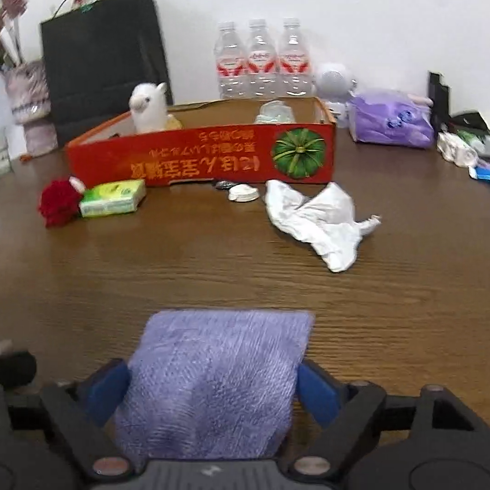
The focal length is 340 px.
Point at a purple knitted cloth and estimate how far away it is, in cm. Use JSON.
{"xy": [213, 377], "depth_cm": 12.3}
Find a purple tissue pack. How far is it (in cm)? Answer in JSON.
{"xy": [380, 115], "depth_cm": 44.2}
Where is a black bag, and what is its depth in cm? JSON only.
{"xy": [106, 46], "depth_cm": 52.3}
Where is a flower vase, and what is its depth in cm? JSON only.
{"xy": [26, 86], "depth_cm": 59.2}
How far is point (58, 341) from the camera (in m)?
0.210
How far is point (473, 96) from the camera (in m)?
0.492
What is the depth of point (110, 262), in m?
0.277
